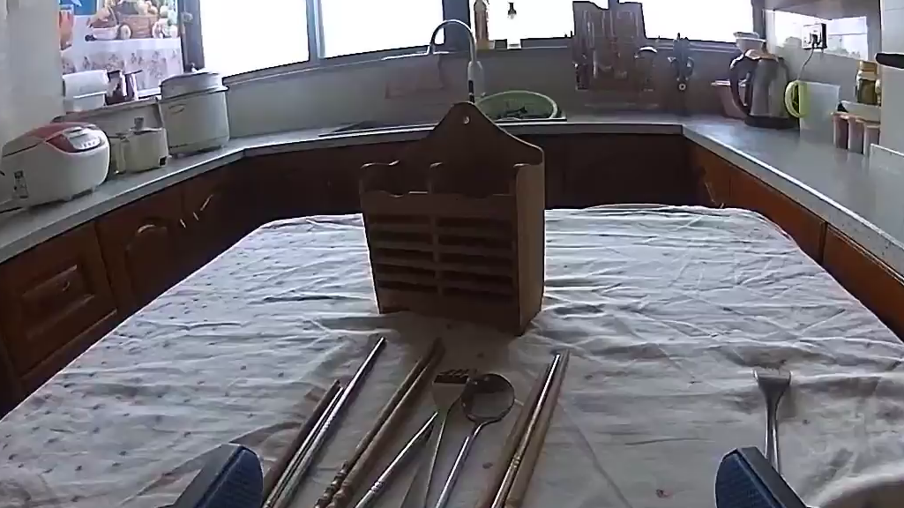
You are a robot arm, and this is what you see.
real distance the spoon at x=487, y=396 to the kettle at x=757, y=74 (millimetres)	1556
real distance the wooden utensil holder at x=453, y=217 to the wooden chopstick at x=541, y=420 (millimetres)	182
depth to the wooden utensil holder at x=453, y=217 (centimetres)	43.4
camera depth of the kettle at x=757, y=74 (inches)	56.5
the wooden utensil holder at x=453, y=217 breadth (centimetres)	15.6
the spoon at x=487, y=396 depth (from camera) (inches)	13.8
